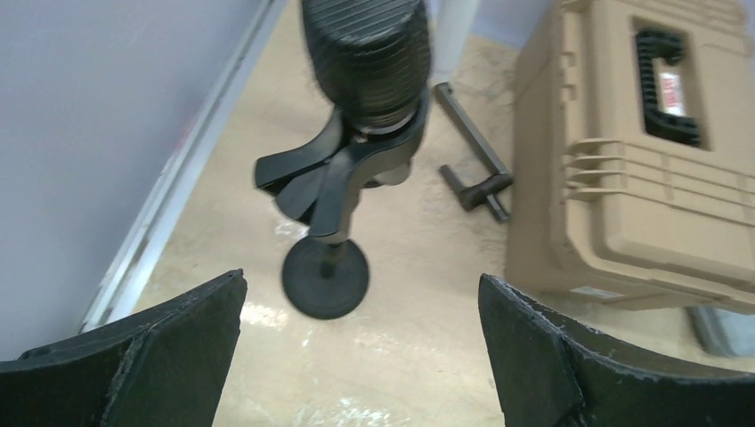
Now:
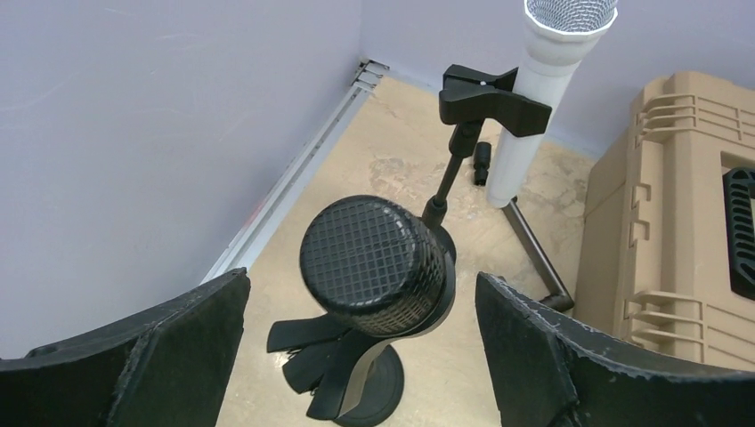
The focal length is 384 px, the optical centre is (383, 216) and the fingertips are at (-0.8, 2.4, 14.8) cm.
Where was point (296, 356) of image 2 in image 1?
[284, 190]
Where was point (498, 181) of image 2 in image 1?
[440, 51]
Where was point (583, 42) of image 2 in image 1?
out of view
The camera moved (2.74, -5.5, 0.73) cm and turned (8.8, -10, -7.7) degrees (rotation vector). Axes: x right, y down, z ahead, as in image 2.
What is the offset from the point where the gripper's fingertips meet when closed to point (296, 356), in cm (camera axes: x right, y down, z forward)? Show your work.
Same point in image 1: (284, 190)
Lens distortion: small
Corrected for the turn = (284, 190) rotated by (-8.8, 10, 7.7) degrees = (353, 241)
Shift in y = 241 - 356 = -115 px
Pixels from centre = 241 - 216 = 25 px
Depth = (focal length * move down - pixels from centre * move ahead) / shift = (384 * (-5.5) - 25 * 0.73) / (-115) = (-2112 - 18.25) / (-115) = -2130.25 / (-115) = 18.5 cm
Right of the camera = (x - centre x) * depth / focal length = (296 - 383) * 18.5 / 384 = -4.2 cm
Down from the camera = (y - centre y) * depth / focal length = (356 - 216) * 18.5 / 384 = 6.7 cm
Offset = (right, down, depth) - fingertips = (-4.2, 6.7, 18.5) - (-0.8, 2.4, 14.8) = (-3.4, 4.3, 3.7) cm
Would closing now pinch that exact spot? no
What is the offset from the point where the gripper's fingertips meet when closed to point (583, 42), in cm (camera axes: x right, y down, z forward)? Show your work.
Same point in image 1: out of view, so can't triangulate
Estimated depth ~ 20.7 cm
Right of the camera ~ 10.9 cm
Down from the camera ~ -9.5 cm
Offset = (right, down, depth) - fingertips = (10.9, -9.5, 20.7) - (-0.8, 2.4, 14.8) = (11.7, -11.9, 5.9) cm
Would closing now pinch that exact spot? no
